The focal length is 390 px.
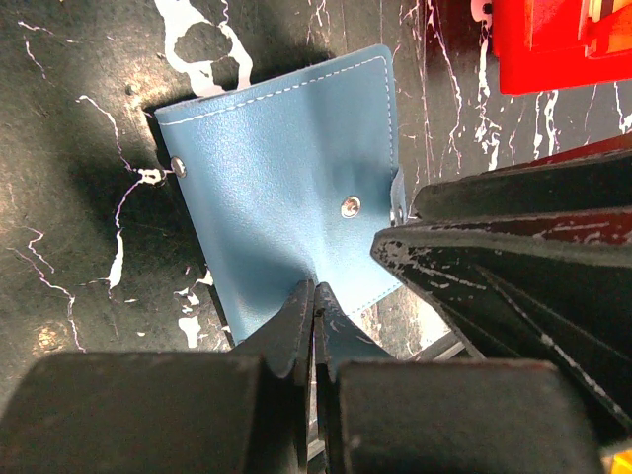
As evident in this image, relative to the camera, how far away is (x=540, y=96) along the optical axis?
0.210 meters

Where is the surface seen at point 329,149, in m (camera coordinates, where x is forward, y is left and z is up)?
(0.131, -0.004, 0.031)

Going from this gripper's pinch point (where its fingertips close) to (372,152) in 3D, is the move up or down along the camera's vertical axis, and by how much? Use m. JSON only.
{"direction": "up", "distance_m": 0.052}

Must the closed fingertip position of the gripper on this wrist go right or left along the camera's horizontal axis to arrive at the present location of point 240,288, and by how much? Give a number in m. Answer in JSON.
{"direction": "left", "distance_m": 0.025}

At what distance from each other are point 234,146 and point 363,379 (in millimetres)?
94

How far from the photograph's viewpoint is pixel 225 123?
110 mm

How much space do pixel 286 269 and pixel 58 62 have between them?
9.0 cm

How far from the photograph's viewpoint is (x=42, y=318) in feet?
0.388

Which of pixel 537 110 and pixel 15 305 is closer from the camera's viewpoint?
pixel 15 305

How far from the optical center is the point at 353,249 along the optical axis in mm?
154

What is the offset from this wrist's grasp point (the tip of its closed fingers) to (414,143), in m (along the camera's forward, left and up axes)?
(0.025, -0.046, 0.063)

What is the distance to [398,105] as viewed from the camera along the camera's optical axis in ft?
0.531

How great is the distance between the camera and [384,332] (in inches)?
8.21

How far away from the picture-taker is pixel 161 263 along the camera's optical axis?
5.20 inches

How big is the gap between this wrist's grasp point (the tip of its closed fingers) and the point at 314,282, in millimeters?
3

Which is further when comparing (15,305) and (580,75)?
(580,75)

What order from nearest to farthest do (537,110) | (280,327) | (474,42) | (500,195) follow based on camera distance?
(280,327), (500,195), (474,42), (537,110)

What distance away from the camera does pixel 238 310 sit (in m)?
0.138

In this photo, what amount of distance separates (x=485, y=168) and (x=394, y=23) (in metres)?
0.096

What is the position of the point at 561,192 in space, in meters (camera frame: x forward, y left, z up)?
(0.111, -0.071, 0.014)

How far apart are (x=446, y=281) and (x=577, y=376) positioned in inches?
1.51

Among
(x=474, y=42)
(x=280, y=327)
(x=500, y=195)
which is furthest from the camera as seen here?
(x=474, y=42)

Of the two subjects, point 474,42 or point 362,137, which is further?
point 474,42

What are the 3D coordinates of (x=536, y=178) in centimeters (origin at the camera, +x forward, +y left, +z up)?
(11.3, -6.5, 1.8)

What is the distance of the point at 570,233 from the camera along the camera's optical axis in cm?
8.1

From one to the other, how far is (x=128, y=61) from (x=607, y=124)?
29.4cm
